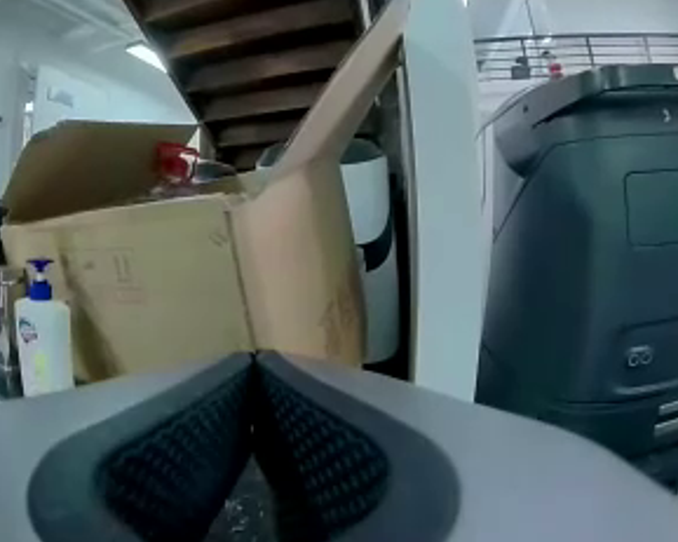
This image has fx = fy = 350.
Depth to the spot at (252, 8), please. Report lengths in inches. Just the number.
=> 59.3
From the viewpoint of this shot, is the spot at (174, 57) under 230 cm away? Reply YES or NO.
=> YES
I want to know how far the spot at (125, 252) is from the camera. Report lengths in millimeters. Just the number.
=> 355
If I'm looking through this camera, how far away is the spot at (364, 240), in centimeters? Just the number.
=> 127.9
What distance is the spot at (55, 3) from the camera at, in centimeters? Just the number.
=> 140.2
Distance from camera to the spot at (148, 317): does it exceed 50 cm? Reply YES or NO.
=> NO
